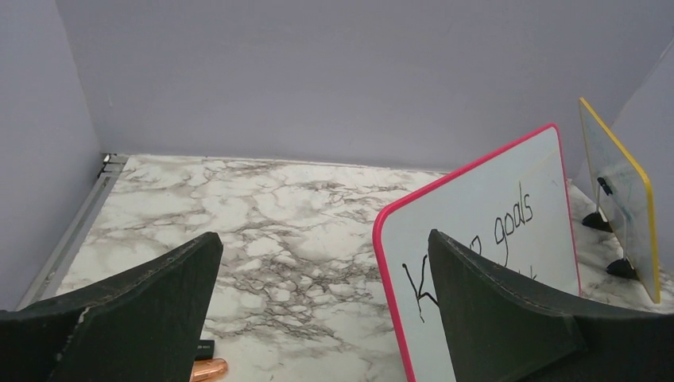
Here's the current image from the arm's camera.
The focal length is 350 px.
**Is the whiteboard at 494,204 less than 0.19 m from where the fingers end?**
No

